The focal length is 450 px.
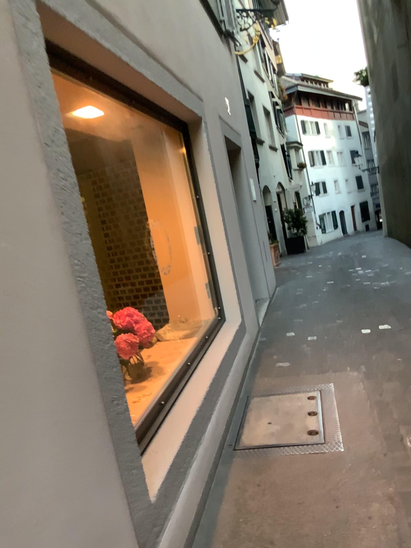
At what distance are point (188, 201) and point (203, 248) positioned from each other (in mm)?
419

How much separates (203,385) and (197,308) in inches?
52.7

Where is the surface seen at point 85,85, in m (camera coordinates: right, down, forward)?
(-0.54, -0.82, 2.05)

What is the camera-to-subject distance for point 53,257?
1.25 meters

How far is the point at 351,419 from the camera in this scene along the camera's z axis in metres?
2.61

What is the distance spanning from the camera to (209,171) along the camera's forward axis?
3.82 m

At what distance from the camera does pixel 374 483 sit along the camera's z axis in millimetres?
2029

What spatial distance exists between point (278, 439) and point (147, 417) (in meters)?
0.82

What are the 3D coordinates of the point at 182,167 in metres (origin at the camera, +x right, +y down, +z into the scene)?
(-0.19, -0.84, 3.77)

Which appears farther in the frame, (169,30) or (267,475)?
(169,30)

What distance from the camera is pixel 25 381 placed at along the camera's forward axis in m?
1.04

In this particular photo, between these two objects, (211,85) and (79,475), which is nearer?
(79,475)

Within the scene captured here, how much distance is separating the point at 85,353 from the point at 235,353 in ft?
7.19

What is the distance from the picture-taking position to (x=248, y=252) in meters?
4.89

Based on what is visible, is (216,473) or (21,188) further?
(216,473)

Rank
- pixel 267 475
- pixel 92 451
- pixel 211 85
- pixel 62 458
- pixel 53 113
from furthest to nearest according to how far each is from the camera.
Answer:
pixel 211 85 → pixel 267 475 → pixel 53 113 → pixel 92 451 → pixel 62 458

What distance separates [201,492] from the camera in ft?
6.98

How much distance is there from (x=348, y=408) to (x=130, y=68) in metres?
2.27

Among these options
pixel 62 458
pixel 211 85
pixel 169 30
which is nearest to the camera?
pixel 62 458

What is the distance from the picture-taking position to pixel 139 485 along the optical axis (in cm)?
150

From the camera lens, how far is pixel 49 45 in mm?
1690

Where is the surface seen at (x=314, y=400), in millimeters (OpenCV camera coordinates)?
(716, 859, 2947)

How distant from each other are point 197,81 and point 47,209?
2932 mm
